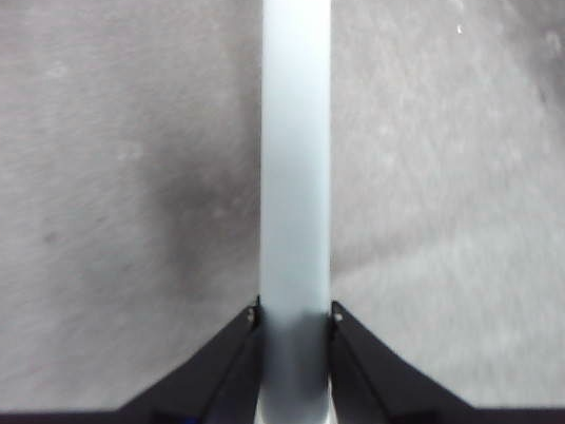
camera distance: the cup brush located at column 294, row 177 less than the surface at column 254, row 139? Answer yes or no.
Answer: Yes.
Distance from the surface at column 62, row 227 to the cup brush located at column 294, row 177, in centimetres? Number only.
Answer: 21.0
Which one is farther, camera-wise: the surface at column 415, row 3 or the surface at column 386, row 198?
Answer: surface at column 415, row 3
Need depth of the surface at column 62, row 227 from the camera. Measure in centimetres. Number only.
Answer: 27.8
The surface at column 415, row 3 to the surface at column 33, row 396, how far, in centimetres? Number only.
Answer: 35.6
